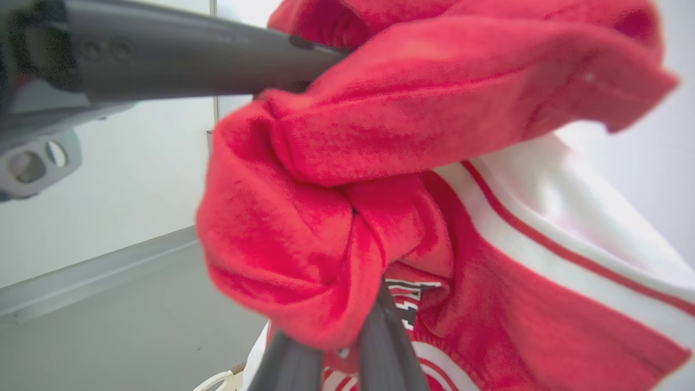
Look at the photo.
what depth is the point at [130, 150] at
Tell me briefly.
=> Maybe 61.5 centimetres.
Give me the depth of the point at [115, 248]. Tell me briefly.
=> I'd estimate 65.8 centimetres.
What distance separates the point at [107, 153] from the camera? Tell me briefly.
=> 59.9 centimetres or so.
